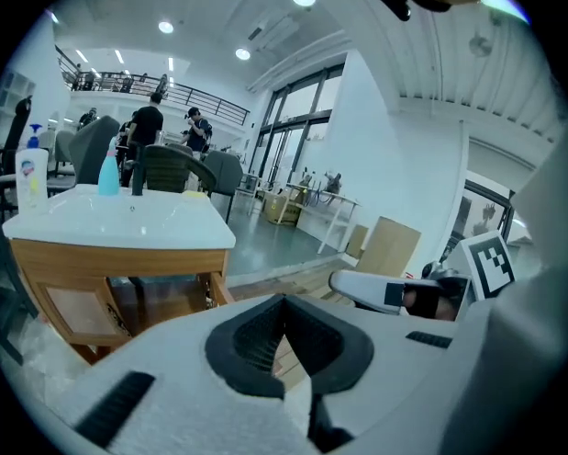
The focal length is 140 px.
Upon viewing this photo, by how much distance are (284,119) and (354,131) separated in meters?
2.730

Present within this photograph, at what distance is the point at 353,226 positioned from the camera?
79.78 inches

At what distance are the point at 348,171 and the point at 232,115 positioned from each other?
218.51 inches

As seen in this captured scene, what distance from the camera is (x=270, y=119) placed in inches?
174.54

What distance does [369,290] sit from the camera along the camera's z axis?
0.106 m

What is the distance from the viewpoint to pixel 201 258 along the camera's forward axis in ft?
0.953

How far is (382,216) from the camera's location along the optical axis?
1.745m

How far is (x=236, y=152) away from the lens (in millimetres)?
5077

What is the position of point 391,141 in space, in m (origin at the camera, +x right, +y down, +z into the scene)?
(1.616, -1.289, 1.579)

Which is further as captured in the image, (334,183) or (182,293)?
(334,183)

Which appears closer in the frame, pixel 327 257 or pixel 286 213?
pixel 327 257

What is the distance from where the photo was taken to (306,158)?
3225 mm

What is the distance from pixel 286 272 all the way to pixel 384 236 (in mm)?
1480

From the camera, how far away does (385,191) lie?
170.4 centimetres

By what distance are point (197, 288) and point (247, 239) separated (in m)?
0.951

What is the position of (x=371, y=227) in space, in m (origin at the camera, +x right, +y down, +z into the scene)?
(1.279, 0.003, 1.855)

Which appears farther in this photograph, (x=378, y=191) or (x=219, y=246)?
(x=378, y=191)
